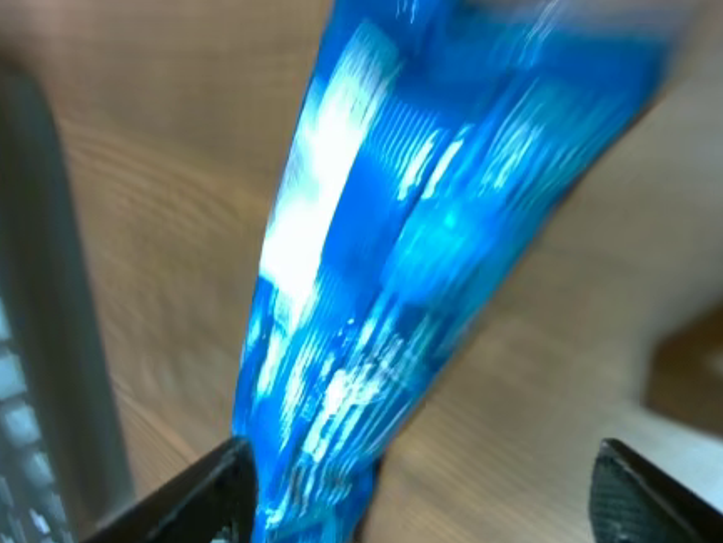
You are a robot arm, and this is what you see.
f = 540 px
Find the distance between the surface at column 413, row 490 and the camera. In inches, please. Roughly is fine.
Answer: Maybe 7 in.
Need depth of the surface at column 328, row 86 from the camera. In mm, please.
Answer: 103 mm from the camera.
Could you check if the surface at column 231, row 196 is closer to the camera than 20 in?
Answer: Yep.
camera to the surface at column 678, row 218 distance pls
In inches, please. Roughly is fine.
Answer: Somewhere near 3 in.
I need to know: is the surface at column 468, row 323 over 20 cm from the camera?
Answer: Nope.
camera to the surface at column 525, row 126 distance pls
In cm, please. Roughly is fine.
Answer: Its depth is about 9 cm.
